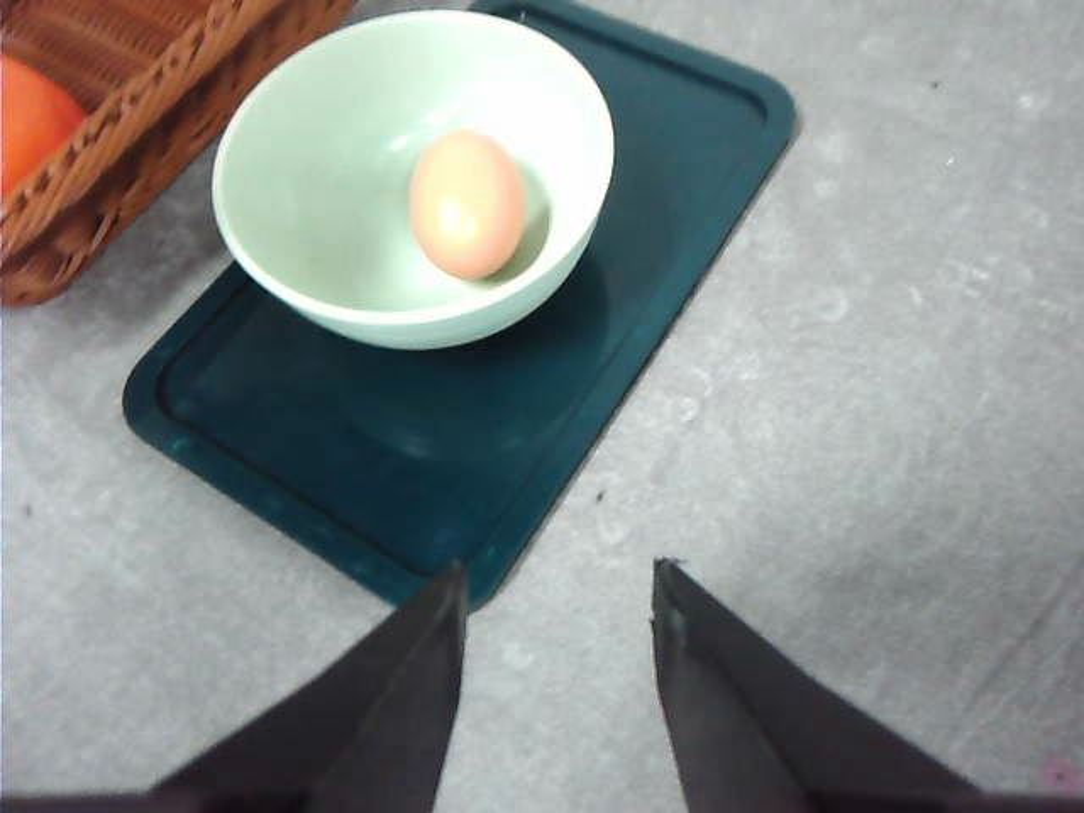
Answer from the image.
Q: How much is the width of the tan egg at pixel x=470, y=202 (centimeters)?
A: 4.2 cm
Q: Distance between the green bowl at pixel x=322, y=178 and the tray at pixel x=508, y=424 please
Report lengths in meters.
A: 0.120 m
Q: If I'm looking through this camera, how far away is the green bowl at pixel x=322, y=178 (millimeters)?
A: 296 mm
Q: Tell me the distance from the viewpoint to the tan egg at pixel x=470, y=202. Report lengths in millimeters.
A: 277 mm
